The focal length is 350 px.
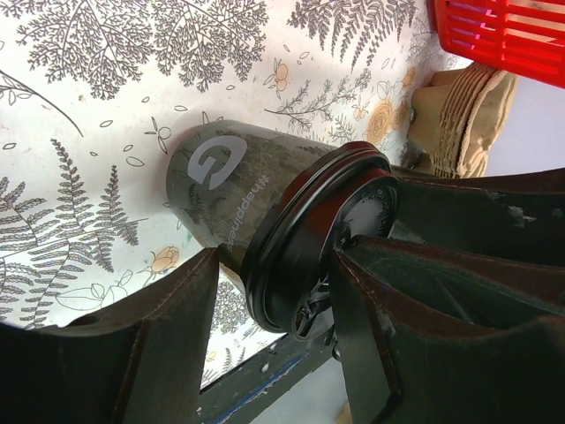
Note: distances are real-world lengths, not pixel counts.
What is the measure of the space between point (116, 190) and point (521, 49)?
32.3 cm

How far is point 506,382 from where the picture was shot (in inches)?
1.53

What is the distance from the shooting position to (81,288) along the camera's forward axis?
17.9 cm

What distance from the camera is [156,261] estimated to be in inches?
8.22

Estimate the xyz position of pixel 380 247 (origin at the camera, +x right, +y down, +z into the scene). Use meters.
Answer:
(0.043, 0.013, 0.143)

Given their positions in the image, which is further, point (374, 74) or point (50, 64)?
point (374, 74)

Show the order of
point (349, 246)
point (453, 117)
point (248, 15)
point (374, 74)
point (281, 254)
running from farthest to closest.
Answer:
point (453, 117) > point (374, 74) > point (248, 15) > point (349, 246) > point (281, 254)

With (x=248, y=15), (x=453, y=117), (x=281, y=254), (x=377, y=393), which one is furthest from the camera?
(x=453, y=117)

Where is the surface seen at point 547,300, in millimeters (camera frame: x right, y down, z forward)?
(93, 29, 117)

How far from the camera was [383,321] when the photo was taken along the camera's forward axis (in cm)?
7.5

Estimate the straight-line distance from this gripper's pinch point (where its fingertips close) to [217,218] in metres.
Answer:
0.03

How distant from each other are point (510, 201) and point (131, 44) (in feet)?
0.59

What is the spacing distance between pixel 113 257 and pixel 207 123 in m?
0.09

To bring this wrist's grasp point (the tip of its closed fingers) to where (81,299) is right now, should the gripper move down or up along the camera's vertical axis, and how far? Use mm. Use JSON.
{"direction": "down", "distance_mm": 26}

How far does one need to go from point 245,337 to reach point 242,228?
21.9cm

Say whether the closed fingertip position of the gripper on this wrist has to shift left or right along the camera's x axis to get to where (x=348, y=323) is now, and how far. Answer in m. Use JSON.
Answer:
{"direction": "right", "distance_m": 0.023}

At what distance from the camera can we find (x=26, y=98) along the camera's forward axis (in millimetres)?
129

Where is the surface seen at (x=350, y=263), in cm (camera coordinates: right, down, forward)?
(2.6, 1.7, 12.1)

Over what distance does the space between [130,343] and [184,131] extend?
142mm

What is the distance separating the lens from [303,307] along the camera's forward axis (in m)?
0.14

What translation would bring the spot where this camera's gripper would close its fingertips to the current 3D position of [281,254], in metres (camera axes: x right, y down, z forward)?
(0.003, -0.004, -0.024)

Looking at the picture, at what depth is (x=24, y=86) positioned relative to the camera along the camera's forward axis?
12.7 centimetres

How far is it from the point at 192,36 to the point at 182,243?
117 millimetres

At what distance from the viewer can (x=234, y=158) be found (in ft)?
0.51

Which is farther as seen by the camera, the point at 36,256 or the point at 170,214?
the point at 170,214

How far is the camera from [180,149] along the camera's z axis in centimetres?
18.4

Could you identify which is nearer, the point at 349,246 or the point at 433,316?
the point at 433,316
